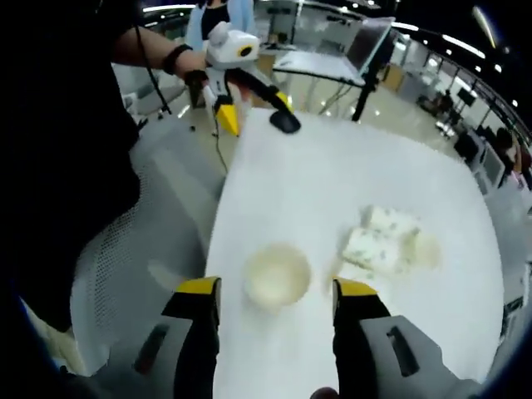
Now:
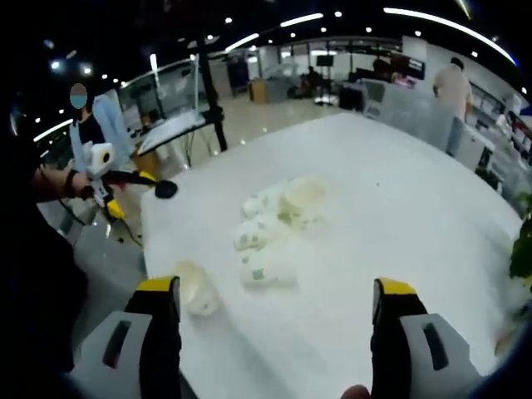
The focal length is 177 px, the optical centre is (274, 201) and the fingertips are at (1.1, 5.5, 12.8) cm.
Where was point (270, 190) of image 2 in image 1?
[403, 217]
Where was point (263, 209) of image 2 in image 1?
[388, 234]
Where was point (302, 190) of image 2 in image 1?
[427, 246]
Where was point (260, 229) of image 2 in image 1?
[380, 256]
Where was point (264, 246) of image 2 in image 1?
[374, 275]
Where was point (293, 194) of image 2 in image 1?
[422, 243]
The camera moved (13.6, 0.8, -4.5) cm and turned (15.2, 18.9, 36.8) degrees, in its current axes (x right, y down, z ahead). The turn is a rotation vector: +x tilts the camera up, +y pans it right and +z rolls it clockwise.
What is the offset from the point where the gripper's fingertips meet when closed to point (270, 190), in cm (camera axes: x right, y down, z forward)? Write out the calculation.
Match in image 1: (403, 217)
Lens distortion: too large to triangulate
Estimated depth ≈ 34.2 cm
Right of the camera = (x - centre x) * depth / focal length = (270 - 274) * 34.2 / 177 = -0.8 cm
Down from the camera = (y - centre y) * depth / focal length = (190 - 201) * 34.2 / 177 = -2.1 cm
Offset = (right, down, depth) - fingertips = (-0.8, -2.1, 34.2) - (1.1, 5.5, 12.8) = (-1.9, -7.6, 21.4) cm
Would closing now pinch that exact spot? no
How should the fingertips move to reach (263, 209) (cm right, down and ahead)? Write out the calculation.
Match in image 1: (388, 234)
Lens distortion: too large to triangulate
Estimated depth ≈ 31.4 cm
Right of the camera = (x - centre x) * depth / focal length = (263 - 274) * 31.4 / 177 = -2.0 cm
Down from the camera = (y - centre y) * depth / focal length = (209 - 201) * 31.4 / 177 = 1.4 cm
Offset = (right, down, depth) - fingertips = (-2.0, 1.4, 31.4) - (1.1, 5.5, 12.8) = (-3.1, -4.1, 18.6) cm
Would closing now pinch that exact spot? no
